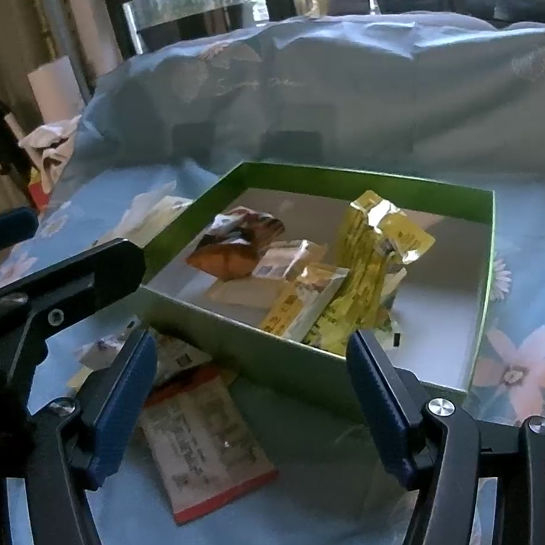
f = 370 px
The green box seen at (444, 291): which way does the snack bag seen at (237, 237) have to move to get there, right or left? right
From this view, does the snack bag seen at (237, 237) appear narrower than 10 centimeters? yes
